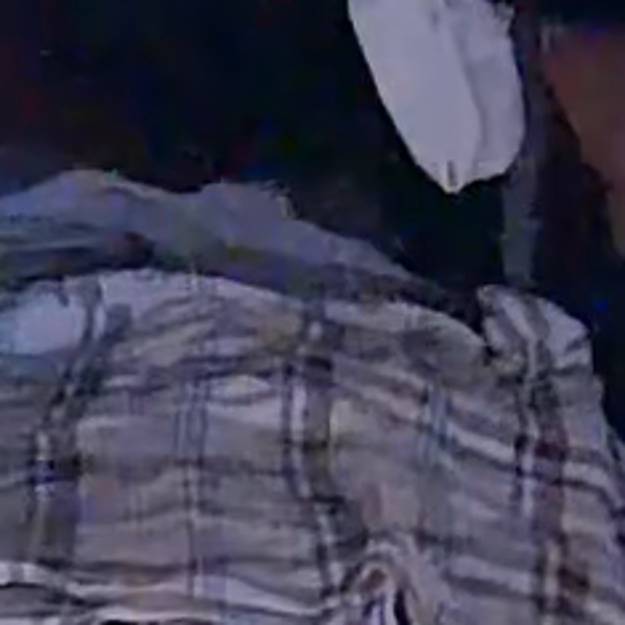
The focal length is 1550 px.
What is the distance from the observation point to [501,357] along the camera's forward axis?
539mm

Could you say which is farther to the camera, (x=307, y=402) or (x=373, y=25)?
(x=373, y=25)

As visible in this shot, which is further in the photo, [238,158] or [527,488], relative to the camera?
[238,158]

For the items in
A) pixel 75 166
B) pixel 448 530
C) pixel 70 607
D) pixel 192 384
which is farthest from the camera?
pixel 75 166

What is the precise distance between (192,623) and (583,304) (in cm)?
21.6

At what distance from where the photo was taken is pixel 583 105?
0.537 m

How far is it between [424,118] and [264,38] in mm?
73

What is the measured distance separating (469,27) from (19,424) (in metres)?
0.205

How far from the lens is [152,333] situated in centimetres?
53.1

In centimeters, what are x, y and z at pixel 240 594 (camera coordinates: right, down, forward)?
(-1.8, 7.2, 39.1)

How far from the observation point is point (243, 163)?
0.586m

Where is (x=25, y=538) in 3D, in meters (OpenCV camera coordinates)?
(-0.078, 0.062, 0.417)

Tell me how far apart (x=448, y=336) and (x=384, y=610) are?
0.174 metres

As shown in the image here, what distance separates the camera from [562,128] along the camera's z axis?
0.544 metres

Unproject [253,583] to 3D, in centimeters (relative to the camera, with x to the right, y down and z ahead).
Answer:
(-1.5, 6.9, 39.4)

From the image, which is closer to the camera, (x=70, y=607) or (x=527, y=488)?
(x=70, y=607)

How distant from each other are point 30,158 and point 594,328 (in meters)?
0.211

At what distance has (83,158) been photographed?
57.7 cm

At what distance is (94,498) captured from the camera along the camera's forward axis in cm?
43.9

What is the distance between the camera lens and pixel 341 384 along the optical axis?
0.496 m

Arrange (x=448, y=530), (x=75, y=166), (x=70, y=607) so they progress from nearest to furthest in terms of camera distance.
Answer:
(x=70, y=607) < (x=448, y=530) < (x=75, y=166)

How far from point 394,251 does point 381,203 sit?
0.018 metres

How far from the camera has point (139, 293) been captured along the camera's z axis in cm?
54.3
